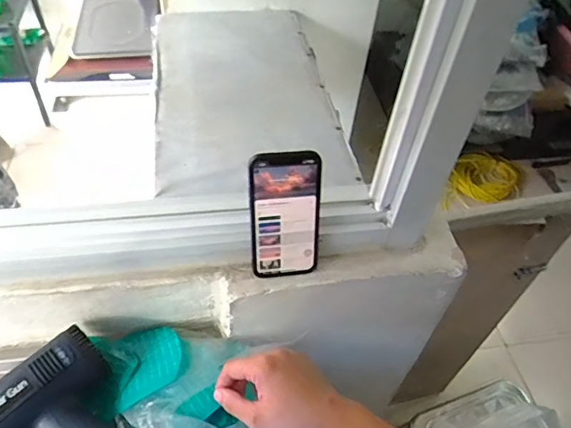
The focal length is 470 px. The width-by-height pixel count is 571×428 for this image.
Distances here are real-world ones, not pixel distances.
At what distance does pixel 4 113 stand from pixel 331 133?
64.75 inches

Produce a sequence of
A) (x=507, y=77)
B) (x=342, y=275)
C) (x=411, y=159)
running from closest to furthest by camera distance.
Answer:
(x=411, y=159) → (x=342, y=275) → (x=507, y=77)

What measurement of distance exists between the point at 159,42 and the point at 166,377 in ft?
2.35

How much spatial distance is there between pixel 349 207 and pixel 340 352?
0.25 m

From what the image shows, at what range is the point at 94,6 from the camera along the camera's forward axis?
131.8 centimetres

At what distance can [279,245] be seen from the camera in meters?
0.52

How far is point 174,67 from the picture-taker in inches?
36.69

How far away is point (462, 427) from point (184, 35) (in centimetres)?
96.6

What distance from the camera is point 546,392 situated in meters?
1.40

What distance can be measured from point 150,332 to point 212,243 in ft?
0.53

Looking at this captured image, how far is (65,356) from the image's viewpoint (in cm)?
50.0

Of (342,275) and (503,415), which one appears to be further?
(503,415)

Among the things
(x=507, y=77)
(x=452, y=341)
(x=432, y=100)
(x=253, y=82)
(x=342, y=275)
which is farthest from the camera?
(x=507, y=77)

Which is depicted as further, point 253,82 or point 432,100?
point 253,82

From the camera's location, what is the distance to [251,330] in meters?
0.57

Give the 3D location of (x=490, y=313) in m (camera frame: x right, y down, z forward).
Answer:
(0.440, 0.214, 1.013)

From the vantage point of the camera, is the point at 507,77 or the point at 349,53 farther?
the point at 507,77

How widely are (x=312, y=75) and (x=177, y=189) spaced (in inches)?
15.05

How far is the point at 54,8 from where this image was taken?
197.2 cm

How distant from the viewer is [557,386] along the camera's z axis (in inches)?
54.56

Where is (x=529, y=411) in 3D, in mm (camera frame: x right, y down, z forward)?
(492, 397, 951)

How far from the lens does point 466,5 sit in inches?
14.22

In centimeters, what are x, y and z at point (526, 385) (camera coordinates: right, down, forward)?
(73.2, 52.3, 143.4)
